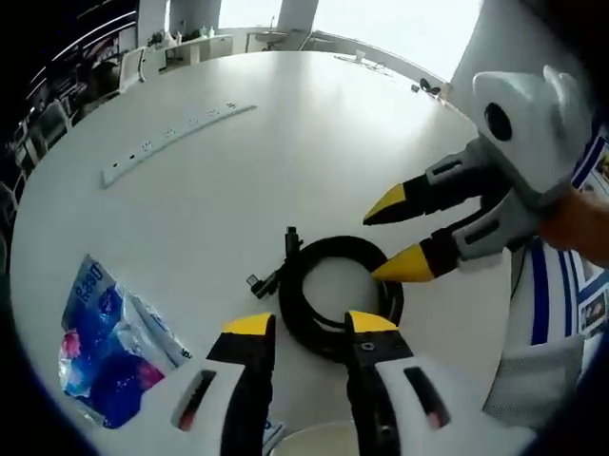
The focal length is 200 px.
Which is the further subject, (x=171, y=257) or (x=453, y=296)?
(x=453, y=296)

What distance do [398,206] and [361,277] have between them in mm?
71

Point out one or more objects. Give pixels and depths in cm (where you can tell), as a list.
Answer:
- blue snack packet [106, 347]
- black coiled cable [338, 245]
- long white power strip [172, 136]: 23.1 cm
- round white table [285, 123]: 28.8 cm

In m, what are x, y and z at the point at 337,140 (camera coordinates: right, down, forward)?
(0.042, -0.133, 0.288)

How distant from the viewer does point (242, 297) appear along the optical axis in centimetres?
14.3

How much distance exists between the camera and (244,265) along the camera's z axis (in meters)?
0.16

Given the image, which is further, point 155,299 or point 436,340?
point 436,340

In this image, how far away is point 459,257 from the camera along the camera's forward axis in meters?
0.10

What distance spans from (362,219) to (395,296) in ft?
0.29

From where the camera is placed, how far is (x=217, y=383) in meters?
0.05

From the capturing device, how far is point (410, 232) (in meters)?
0.21

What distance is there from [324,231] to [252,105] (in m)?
0.28

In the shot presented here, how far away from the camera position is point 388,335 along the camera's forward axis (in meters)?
0.08

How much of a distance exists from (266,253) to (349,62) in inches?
49.98

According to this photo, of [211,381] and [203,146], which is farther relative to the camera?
[203,146]

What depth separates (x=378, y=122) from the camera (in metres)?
0.37

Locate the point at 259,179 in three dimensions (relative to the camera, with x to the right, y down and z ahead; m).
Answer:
(-0.056, -0.052, 0.212)

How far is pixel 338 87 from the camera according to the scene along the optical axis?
46.6cm
